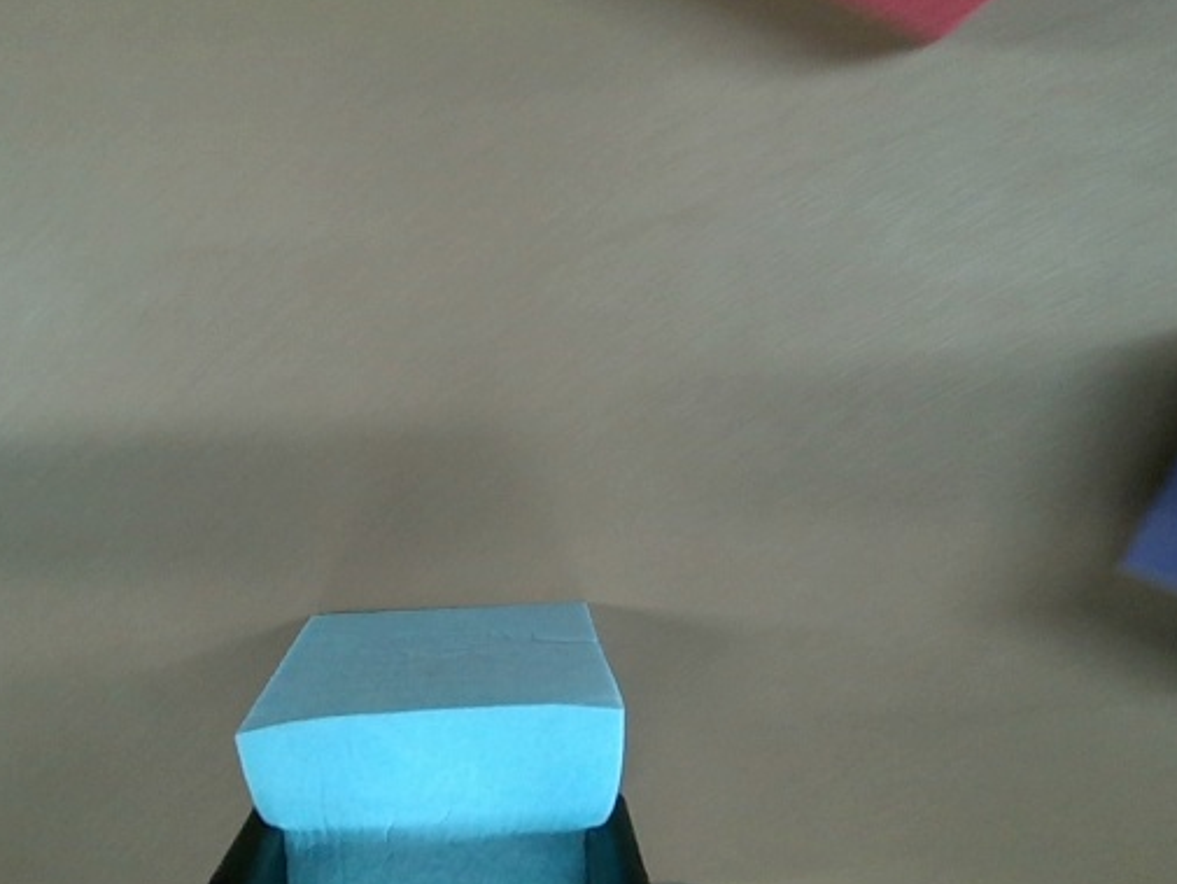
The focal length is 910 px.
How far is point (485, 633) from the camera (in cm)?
17.3
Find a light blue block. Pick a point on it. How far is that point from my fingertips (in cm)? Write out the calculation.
Where the fingertips would meet: pixel (440, 838), depth ≈ 16.4 cm
Light blue block: pixel (434, 752), depth ≈ 13.5 cm
Ahead = object depth − fingertip depth = 13.5 − 16.4 = -2.9 cm
Right of the fingertips ≈ 0.1 cm
Down from the fingertips ≈ -2.4 cm
Distance = √(ahead² + right² + down²) = √((-2.9)² + 0.1² + (-2.4)²) = 3.8 cm
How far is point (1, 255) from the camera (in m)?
0.186
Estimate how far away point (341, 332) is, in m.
0.186
